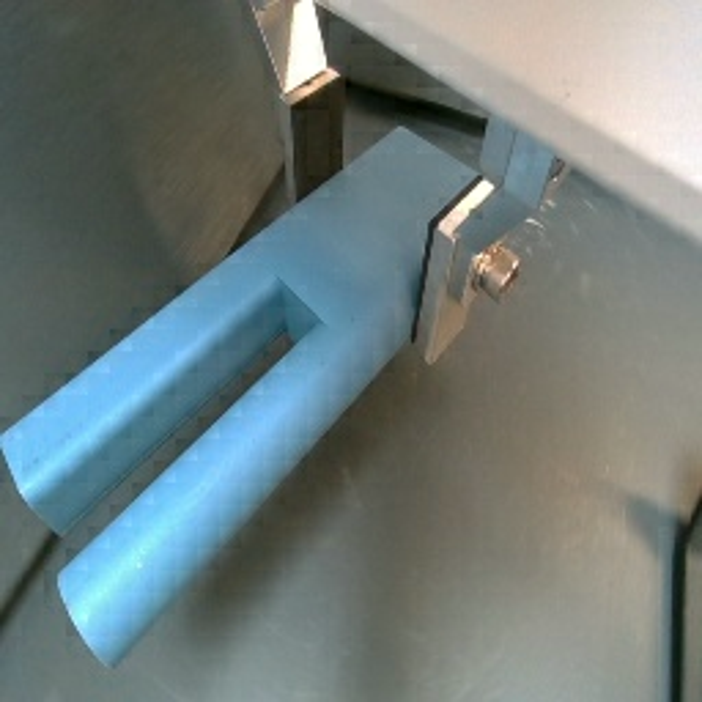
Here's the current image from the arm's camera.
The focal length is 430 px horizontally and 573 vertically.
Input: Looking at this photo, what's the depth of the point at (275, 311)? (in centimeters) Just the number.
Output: 13.9
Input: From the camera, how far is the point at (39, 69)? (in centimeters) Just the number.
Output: 16.4
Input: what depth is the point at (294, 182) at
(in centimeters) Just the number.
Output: 16.0
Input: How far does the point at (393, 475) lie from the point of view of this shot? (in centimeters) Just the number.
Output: 16.8
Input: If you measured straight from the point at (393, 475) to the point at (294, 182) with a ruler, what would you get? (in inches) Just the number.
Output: 3.6
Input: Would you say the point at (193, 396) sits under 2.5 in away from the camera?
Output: nope
